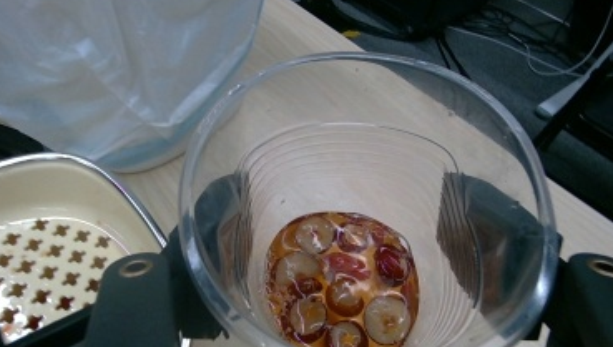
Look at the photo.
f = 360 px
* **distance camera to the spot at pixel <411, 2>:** 62.6 inches
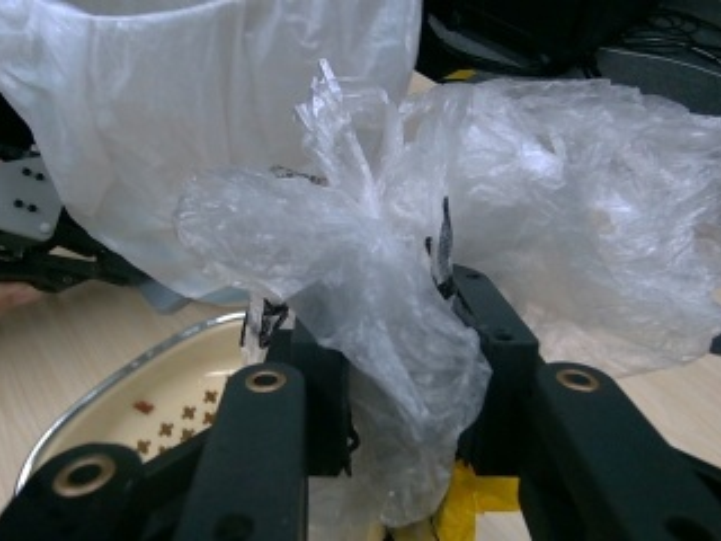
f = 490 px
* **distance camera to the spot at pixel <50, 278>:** 12.7 inches
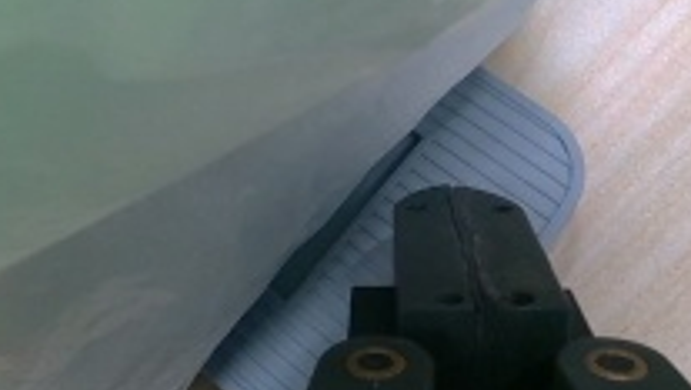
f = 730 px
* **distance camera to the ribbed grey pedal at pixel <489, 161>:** 4.6 inches
